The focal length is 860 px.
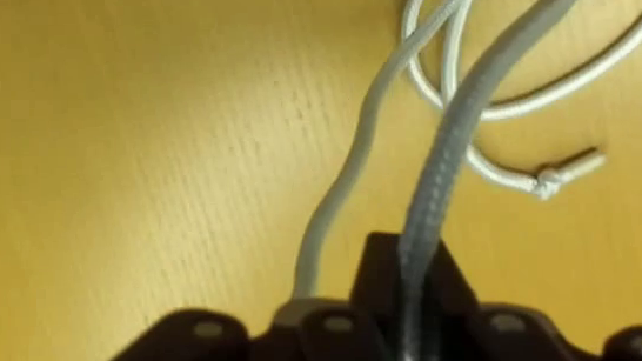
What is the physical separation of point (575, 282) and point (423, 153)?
0.284 feet

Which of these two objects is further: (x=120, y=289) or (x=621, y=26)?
(x=120, y=289)

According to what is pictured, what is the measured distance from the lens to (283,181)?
14.74 inches

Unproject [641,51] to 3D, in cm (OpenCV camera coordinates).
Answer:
(12.4, -5.1, 34.9)

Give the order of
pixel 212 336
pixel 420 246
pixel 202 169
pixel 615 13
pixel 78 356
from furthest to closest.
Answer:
1. pixel 78 356
2. pixel 202 169
3. pixel 615 13
4. pixel 420 246
5. pixel 212 336

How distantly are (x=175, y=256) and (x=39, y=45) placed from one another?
4.40 inches

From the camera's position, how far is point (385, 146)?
0.367 metres

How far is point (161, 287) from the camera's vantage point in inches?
15.53

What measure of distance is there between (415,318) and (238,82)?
224mm

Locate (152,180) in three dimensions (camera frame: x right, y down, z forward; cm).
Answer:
(-7.5, 0.0, 37.8)

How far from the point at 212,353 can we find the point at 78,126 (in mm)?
276

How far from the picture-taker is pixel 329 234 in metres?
0.381

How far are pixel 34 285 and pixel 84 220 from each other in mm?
43

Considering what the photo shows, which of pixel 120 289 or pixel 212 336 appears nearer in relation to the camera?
pixel 212 336

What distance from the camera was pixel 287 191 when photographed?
1.232 ft

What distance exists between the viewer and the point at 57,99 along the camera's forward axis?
36.9 centimetres

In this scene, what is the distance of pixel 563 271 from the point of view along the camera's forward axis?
0.380 metres

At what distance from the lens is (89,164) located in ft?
1.238

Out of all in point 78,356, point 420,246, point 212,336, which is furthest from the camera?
point 78,356

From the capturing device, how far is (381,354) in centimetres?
12.1

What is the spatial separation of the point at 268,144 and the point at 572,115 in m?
0.124

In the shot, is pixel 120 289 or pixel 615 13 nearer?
pixel 615 13

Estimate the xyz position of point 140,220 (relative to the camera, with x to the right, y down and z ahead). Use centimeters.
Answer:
(-8.2, 1.8, 38.4)
